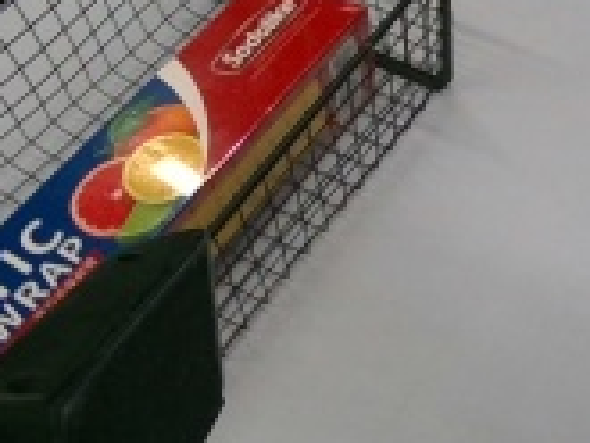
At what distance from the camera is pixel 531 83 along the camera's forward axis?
0.354 meters

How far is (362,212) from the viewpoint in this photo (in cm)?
33.4

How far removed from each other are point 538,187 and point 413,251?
6.2cm

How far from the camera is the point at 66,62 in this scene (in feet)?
1.367

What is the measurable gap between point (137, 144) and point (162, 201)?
2.9 centimetres

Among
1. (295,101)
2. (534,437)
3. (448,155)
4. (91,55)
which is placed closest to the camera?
(534,437)

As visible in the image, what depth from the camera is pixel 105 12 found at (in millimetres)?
433

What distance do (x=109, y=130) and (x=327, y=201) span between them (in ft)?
0.301

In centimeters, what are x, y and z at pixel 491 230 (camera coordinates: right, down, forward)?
(8.2, 0.4, 31.7)

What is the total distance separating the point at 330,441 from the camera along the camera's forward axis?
285 mm

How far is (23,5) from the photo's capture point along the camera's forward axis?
1.459ft

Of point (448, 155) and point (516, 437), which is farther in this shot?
point (448, 155)

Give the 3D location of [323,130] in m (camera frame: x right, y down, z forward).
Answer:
(0.014, -0.040, 0.346)

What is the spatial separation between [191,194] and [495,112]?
5.86 inches

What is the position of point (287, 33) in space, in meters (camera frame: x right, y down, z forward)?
(-0.002, -0.076, 0.319)

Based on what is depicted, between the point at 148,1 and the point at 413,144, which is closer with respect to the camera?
the point at 413,144

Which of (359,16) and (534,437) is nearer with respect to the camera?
(534,437)

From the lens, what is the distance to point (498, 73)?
36.1cm

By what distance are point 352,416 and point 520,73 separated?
18.1 centimetres

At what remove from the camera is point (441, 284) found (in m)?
0.309

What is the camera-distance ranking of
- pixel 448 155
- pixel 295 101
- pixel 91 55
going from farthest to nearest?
pixel 91 55
pixel 448 155
pixel 295 101

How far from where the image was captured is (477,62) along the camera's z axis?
367 millimetres

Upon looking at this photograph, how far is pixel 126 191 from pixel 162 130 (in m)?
0.028
